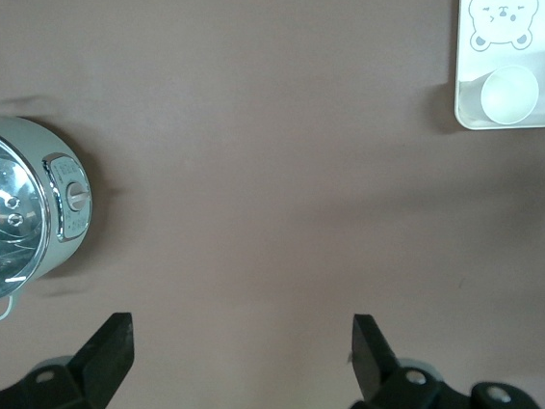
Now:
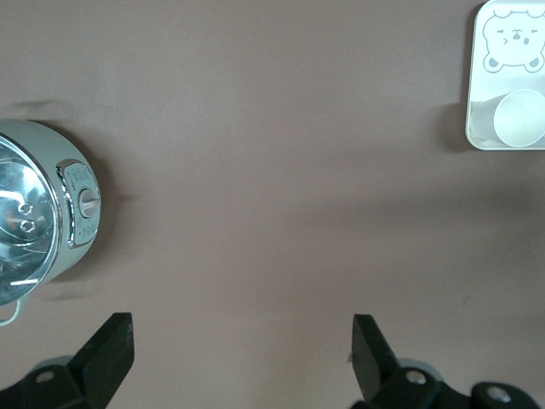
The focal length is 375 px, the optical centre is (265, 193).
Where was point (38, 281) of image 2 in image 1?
[29, 275]
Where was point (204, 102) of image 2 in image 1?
[190, 92]
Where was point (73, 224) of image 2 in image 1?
[62, 218]
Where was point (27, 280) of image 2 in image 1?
[20, 276]
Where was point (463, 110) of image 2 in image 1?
[452, 90]
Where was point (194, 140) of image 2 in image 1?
[181, 130]
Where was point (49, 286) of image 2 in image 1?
[42, 281]
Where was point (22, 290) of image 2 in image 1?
[13, 285]
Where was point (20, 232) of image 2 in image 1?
[9, 227]
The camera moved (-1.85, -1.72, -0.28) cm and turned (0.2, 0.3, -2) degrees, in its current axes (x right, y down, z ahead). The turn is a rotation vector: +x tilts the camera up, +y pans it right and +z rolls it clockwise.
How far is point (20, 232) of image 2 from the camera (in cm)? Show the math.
In image 1: (9, 227)
Lens distortion: small
Without the rotation = (9, 227) rotated by (-0.2, -0.3, 2) degrees = (5, 219)
Shift in x = 5 - 20 = -15 px
Pixels from centre = 5 - 265 = -260 px
Depth = (focal length * move right - pixels from centre * move ahead) / shift = (375 * (-1.85) - (-260) * (-0.28)) / (-15) = (-693.75 - 72.8) / (-15) = -766.55 / (-15) = 51.1 cm
